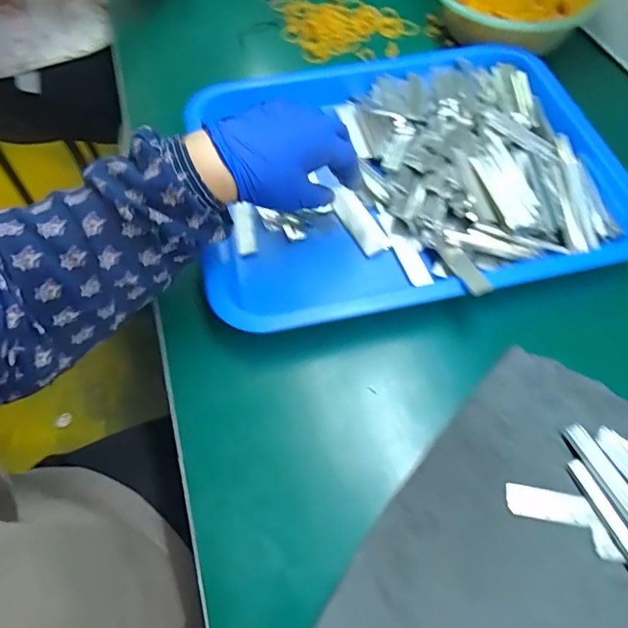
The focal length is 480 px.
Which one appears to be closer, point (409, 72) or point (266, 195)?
point (266, 195)

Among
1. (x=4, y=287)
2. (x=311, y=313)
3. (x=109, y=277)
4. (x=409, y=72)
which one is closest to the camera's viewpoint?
(x=4, y=287)

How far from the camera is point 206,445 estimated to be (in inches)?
13.71

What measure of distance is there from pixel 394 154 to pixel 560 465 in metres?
0.29

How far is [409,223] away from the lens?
1.364 ft

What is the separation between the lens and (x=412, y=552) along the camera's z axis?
0.30m

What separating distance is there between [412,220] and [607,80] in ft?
1.05

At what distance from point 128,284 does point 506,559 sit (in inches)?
12.14

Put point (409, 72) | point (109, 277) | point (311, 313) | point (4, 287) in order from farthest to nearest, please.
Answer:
point (409, 72)
point (311, 313)
point (109, 277)
point (4, 287)

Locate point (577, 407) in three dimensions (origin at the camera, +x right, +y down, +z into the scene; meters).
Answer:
(0.194, 0.068, 0.349)

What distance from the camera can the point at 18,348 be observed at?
0.31m

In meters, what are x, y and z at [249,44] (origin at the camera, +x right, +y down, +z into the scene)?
(-0.083, -0.349, 0.613)

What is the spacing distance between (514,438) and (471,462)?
1.51 inches

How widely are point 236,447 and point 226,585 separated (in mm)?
85

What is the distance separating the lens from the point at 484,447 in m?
0.34

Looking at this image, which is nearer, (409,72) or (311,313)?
(311,313)

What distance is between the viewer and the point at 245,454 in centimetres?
34.4

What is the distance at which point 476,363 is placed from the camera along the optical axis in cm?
36.3

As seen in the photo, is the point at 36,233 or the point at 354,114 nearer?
the point at 36,233

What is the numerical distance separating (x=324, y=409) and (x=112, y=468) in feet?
0.81

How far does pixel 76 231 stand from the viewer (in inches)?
12.08

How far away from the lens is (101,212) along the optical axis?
31.0 cm

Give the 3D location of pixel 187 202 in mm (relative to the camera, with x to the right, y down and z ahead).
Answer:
(-80, -71, 307)
